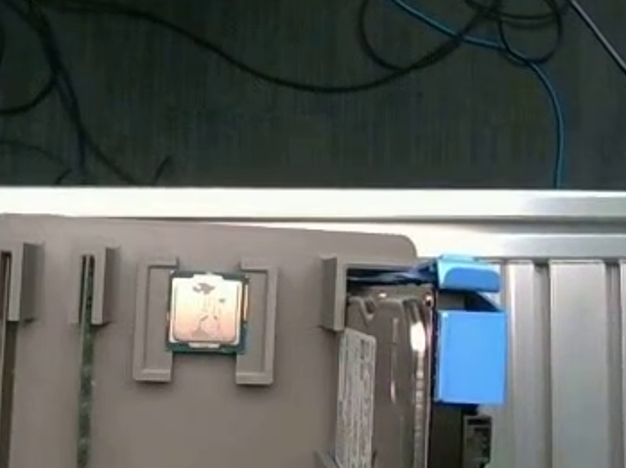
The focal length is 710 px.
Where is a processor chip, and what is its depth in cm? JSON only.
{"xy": [207, 302], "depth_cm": 33.1}
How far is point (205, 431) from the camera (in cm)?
33.9
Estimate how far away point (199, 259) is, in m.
0.339
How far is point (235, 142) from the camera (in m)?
1.184
